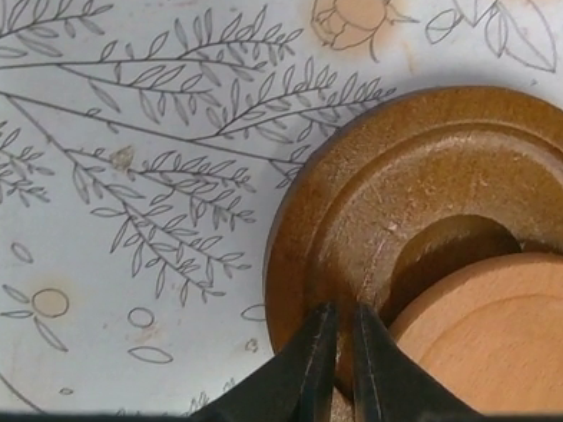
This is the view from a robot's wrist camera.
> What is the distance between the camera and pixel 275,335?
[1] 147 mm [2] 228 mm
1
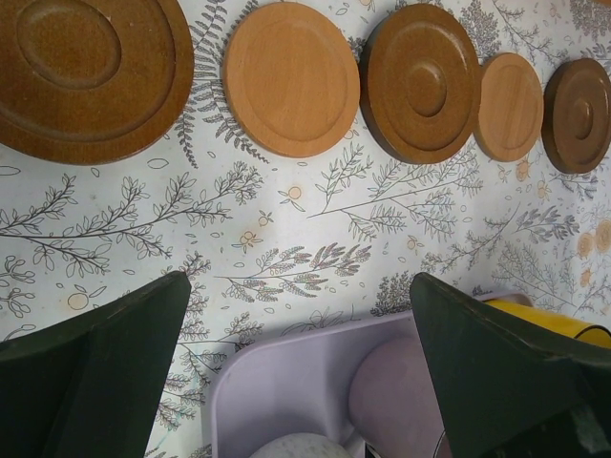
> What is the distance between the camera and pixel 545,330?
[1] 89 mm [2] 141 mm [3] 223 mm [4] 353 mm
1
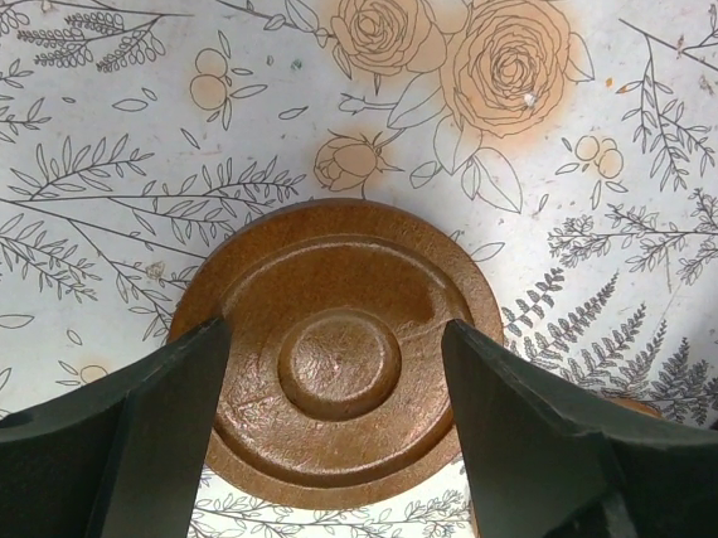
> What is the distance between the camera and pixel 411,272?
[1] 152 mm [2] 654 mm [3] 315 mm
1
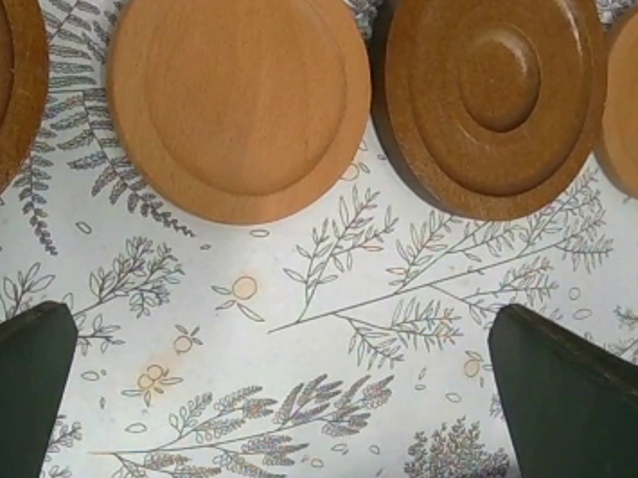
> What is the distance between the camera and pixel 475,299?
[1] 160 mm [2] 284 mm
2
